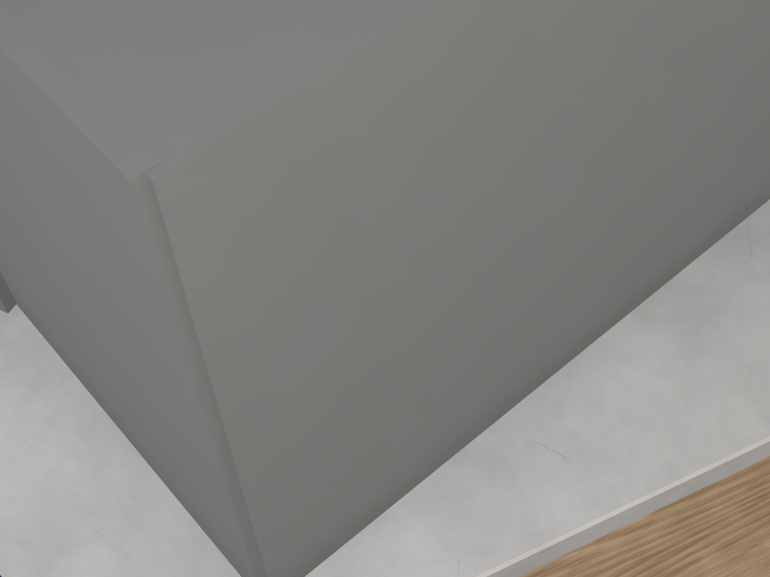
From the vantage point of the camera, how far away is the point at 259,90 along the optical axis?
1.160 ft

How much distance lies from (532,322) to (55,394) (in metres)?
0.293

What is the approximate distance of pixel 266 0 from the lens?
37.7cm

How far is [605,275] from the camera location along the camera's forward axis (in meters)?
0.649

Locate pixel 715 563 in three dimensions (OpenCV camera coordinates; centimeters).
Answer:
(38.5, 32.1, 134.7)

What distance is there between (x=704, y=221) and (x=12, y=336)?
43.5cm

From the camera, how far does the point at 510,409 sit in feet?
2.247

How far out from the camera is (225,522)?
56.2cm

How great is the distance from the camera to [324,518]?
595 millimetres

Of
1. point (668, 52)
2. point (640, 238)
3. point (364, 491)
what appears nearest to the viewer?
point (668, 52)

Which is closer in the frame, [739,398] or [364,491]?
[364,491]

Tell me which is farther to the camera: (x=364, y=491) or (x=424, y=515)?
(x=424, y=515)

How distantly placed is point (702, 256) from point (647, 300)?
0.053 metres

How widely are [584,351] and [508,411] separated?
0.208ft

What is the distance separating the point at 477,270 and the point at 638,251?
0.167 metres

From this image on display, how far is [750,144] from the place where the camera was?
0.673 m

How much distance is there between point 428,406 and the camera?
0.594 m

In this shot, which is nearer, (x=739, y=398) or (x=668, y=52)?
(x=668, y=52)

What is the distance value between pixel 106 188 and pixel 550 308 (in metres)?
0.318

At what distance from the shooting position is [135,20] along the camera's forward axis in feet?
1.223

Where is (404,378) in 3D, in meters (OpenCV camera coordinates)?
(0.009, 0.043, 0.550)

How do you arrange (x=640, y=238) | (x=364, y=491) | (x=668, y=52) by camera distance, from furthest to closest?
(x=640, y=238)
(x=364, y=491)
(x=668, y=52)

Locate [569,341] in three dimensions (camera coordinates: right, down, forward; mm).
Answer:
(108, 31, 679)
